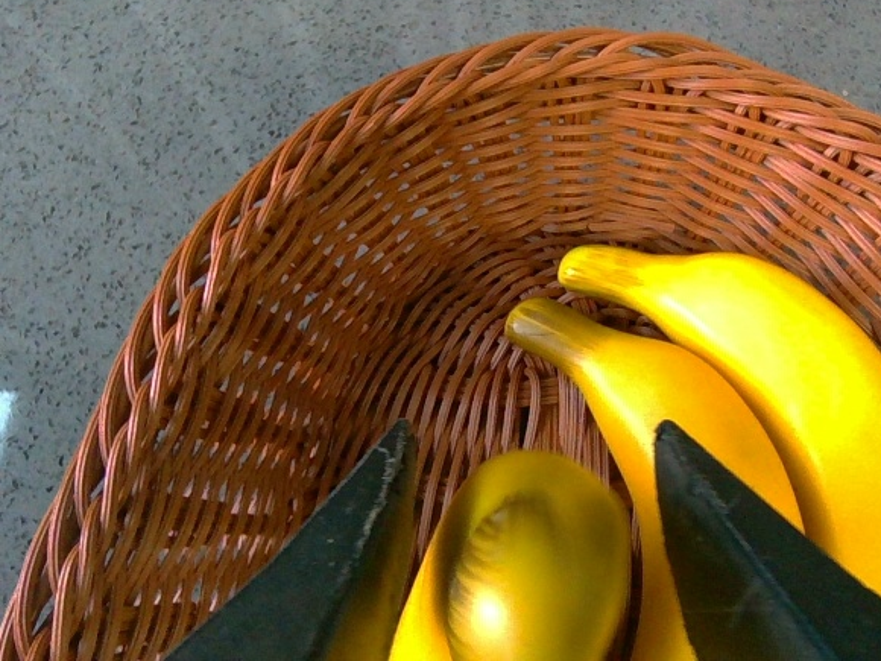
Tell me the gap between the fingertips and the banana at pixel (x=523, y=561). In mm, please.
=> approx. 19 mm
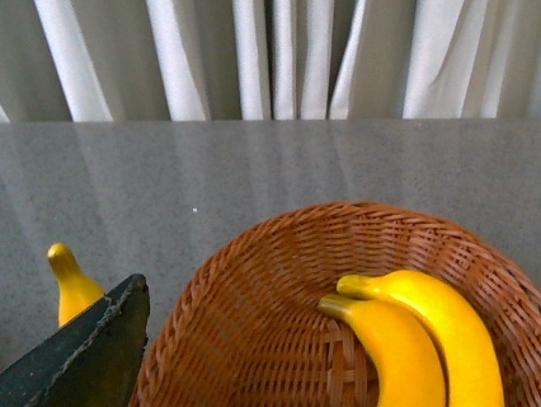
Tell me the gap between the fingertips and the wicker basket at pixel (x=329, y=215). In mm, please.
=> approx. 297 mm
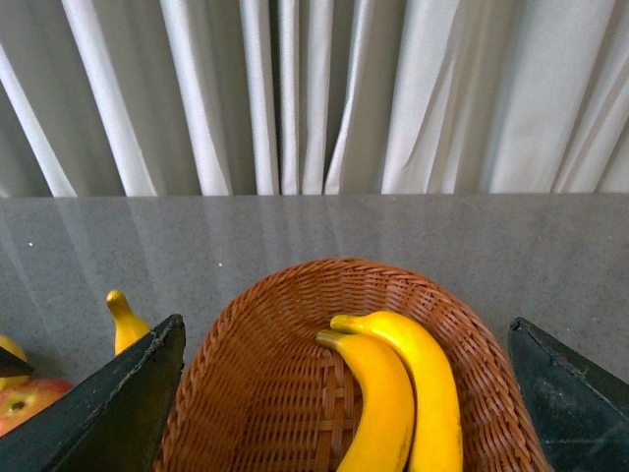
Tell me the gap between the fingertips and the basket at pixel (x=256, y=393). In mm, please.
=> approx. 268 mm
